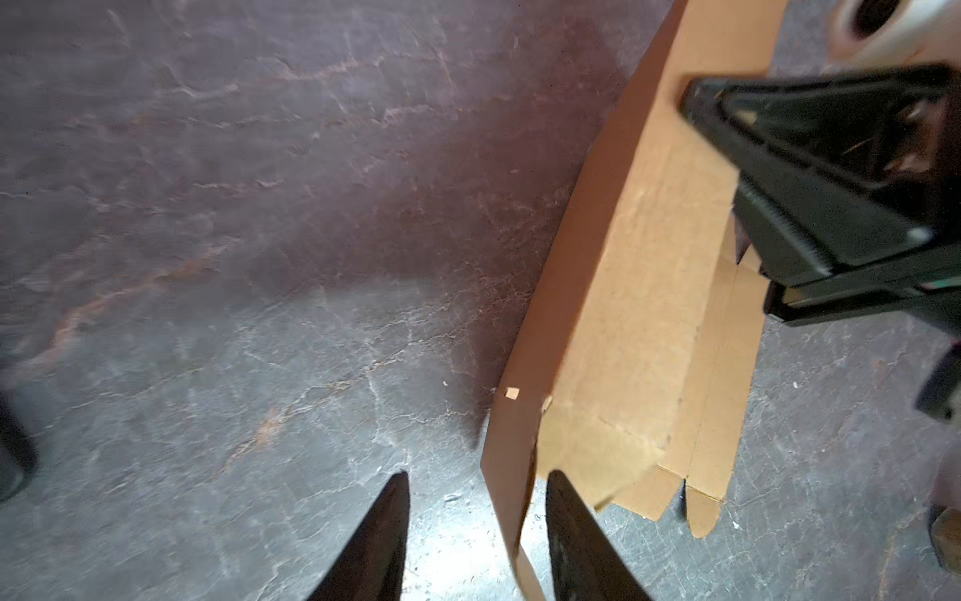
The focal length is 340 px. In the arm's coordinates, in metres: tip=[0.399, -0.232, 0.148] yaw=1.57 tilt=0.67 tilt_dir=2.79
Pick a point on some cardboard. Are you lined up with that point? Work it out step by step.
Cardboard: at (602, 355)
Where the gripper would land if lowered vertically: (418, 414)
Error right in the image ≈ 0.040 m
Error up in the image ≈ 0.036 m
Image right, in the arm's axes = (cos(yaw), sin(yaw)) = (cos(1.57), sin(1.57)) = (0.001, 1.000)
Image up, in the arm's axes = (-sin(yaw), cos(yaw)) = (-1.000, 0.001)
Move = error right * image right + error up * image up = 0.040 * (0.001, 1.000) + 0.036 * (-1.000, 0.001) = (-0.036, 0.040) m
New position = tip + move = (0.399, -0.232) + (-0.036, 0.040) = (0.363, -0.192) m
Distance to move = sqrt((-0.036)^2 + 0.040^2) = 0.054 m
Lined up (within 0.02 m)? 0.054 >= 0.02, so no
